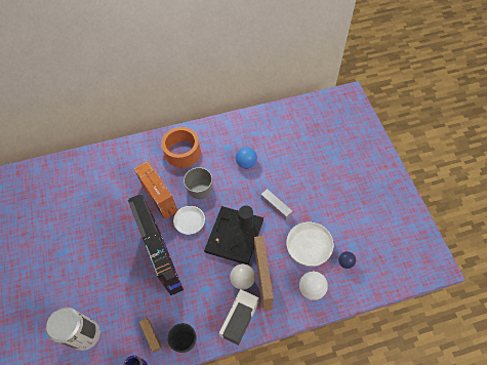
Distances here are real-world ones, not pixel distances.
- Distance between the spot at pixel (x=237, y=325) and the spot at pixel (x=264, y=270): 129 mm
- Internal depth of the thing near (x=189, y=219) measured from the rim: 11 mm
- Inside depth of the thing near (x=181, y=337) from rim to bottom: 42 mm
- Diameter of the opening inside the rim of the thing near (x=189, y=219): 73 mm
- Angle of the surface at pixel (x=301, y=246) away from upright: 90 degrees
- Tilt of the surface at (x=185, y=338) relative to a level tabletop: 1 degree
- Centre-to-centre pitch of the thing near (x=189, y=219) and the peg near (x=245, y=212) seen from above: 141 mm
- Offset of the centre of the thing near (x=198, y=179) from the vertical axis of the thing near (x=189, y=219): 96 mm
